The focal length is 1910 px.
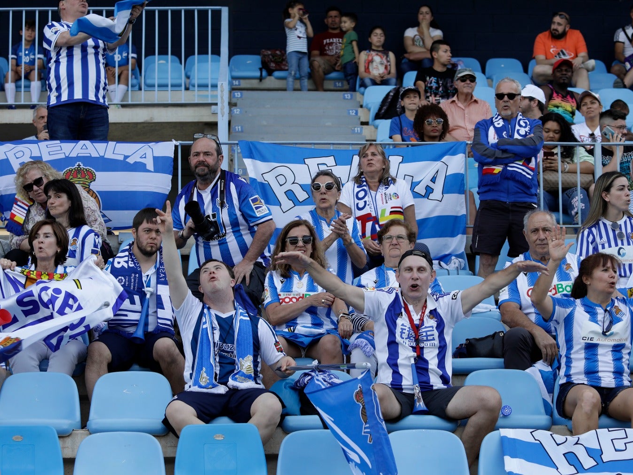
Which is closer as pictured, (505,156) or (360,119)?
(505,156)

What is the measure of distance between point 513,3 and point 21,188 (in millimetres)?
13826

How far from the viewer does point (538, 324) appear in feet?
37.8

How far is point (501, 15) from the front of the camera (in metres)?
26.0

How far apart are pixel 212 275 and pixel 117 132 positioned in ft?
33.6

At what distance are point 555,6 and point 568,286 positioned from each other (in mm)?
14584

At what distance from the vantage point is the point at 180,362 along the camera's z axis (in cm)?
1069

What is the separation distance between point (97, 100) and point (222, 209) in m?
2.53

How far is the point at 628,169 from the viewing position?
52.2ft

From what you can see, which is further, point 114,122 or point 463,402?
point 114,122

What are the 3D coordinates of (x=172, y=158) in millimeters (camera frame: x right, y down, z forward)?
(-1127, -617, 15015)

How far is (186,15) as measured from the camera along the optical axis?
2547cm

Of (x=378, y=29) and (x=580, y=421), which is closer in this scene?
(x=580, y=421)

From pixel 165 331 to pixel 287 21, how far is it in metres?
10.9

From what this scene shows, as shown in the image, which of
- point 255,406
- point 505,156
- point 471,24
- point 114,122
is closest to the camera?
point 255,406

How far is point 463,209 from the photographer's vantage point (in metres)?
15.0

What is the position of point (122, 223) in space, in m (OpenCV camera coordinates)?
(-1.49, -0.10, 14.65)

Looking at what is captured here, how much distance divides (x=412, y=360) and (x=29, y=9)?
10.8 meters

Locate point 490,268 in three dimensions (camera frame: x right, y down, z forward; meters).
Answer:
(1.26, 0.23, 13.94)

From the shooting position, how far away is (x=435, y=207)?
15.0m

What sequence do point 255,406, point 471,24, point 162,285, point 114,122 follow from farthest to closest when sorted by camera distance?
point 471,24, point 114,122, point 162,285, point 255,406

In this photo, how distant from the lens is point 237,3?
25508mm

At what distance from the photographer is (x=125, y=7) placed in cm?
1451
